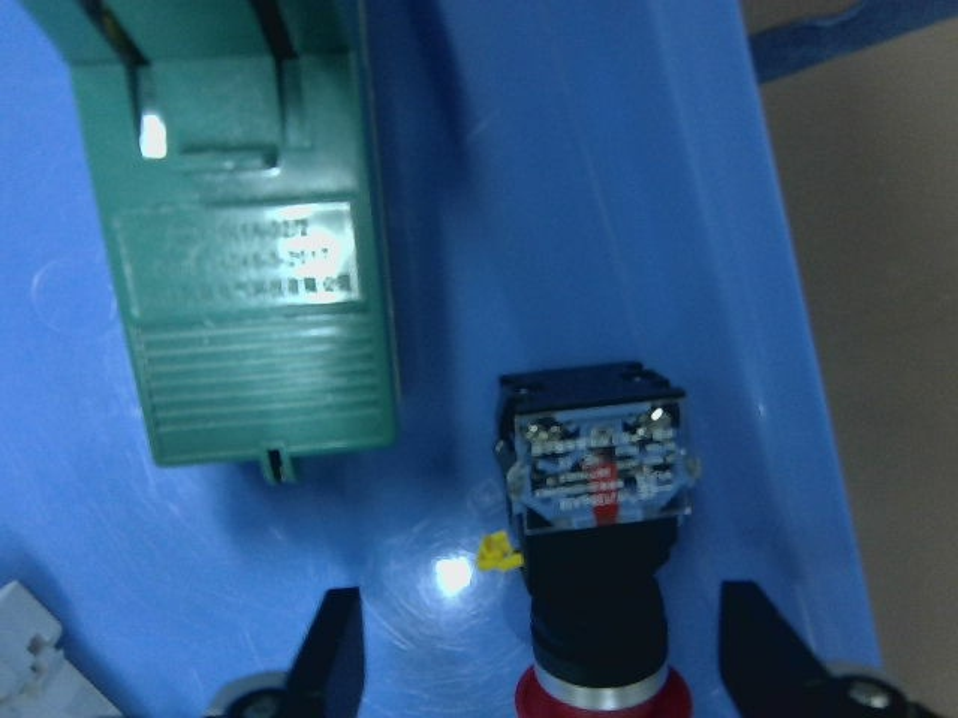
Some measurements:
<question>Sideways distance, fingertips to the button?</question>
<answer>right by 0.4 inches</answer>
<question>From the jaws, how far left or right is the green module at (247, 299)?</question>
<answer>left by 2.0 inches</answer>
<question>According to the camera on the gripper, do we move up or down to point at the green module?</question>
<answer>up</answer>
<question>How far away from the viewer does the green module sit?</question>
<answer>4.5 inches</answer>
<question>Give the up/down error between the gripper's forward axis and the button, measured in the wrist camera view.</question>
<answer>up by 1.4 inches</answer>
